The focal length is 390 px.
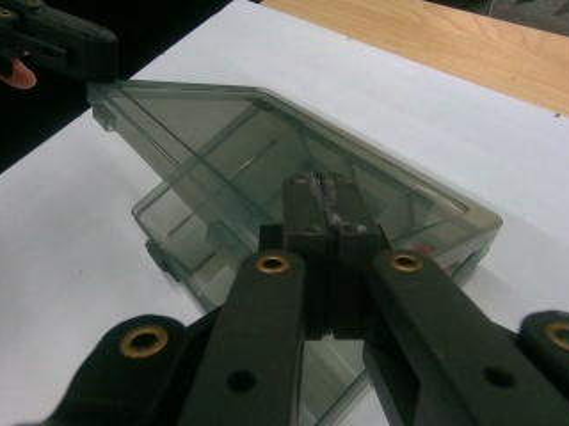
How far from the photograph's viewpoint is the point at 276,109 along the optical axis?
0.975 feet

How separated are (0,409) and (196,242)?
18.3cm

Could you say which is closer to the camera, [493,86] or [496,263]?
[496,263]

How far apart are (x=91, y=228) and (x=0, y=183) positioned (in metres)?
0.176

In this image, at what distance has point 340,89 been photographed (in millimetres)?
344

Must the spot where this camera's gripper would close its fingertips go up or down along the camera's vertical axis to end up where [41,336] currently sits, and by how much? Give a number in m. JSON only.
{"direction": "down", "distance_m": 0.089}

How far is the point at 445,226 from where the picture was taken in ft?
0.647

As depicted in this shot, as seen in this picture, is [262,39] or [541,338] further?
[262,39]

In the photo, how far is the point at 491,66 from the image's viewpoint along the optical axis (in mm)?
332

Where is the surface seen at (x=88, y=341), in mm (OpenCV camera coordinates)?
(-143, 94, 281)

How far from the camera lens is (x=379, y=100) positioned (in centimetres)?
32.2

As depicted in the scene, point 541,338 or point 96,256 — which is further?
point 96,256

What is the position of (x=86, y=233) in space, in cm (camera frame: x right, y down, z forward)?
(-17.7, 1.8, 34.5)

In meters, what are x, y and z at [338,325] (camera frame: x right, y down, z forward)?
(0.012, 0.026, 0.087)

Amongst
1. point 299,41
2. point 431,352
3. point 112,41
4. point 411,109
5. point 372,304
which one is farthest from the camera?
point 299,41

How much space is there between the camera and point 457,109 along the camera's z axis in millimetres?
291

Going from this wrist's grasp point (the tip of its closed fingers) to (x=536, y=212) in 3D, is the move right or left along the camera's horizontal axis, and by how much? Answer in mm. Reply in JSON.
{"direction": "right", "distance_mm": 143}

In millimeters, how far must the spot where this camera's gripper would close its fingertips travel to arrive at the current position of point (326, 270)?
28

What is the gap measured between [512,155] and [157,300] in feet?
0.877

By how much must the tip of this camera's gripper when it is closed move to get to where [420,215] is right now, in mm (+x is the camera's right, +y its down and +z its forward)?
(66, -5, 101)

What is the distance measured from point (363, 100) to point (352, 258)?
0.893 ft

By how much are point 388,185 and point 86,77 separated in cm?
17.5

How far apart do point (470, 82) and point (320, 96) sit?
0.122m

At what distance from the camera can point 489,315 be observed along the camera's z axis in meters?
0.211

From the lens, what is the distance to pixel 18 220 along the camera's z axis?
0.386 metres

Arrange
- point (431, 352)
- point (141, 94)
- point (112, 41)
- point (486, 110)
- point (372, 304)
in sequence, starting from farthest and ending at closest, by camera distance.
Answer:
point (486, 110)
point (141, 94)
point (112, 41)
point (372, 304)
point (431, 352)

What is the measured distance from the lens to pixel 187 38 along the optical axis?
0.474 metres
